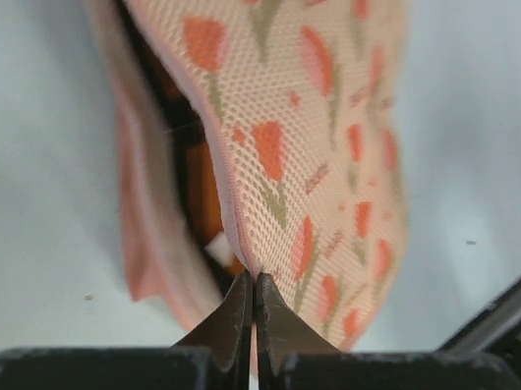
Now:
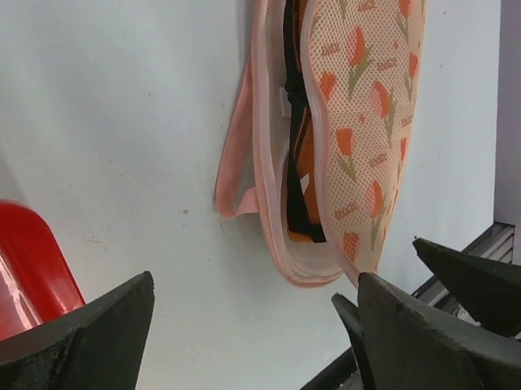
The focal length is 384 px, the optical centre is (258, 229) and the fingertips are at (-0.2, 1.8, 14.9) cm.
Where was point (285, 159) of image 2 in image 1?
[183, 215]
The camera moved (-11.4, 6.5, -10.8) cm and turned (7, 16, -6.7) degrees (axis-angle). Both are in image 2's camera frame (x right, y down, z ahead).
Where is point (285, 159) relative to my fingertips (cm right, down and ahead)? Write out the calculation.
Match in image 1: (183, 215)
Lens distortion: small
Corrected for the turn = (183, 215) rotated by (-7, -16, 6.7) degrees = (61, 247)
Disparity in x = 61 − 285 = -224 px
Pixels from centre = 61 − 258 = -197 px
Depth = (focal length × move right − pixels from centre × move ahead) / disparity = (384 × (-11.4) − (-197) × (-10.8)) / (-224) = (-4377.6 − 2127.6) / (-224) = -6505.2 / (-224) = 29.0 cm
Right of the camera = (x − centre x) × depth / focal length = (285 − 258) × 29.0 / 384 = 2.0 cm
Down from the camera = (y − centre y) × depth / focal length = (159 − 229) × 29.0 / 384 = -5.3 cm
From the fingertips = (right, down, depth) − fingertips = (2.0, -5.3, 29.0) − (-0.2, 1.8, 14.9) = (2.2, -7.1, 14.1) cm
Between the fingers? no
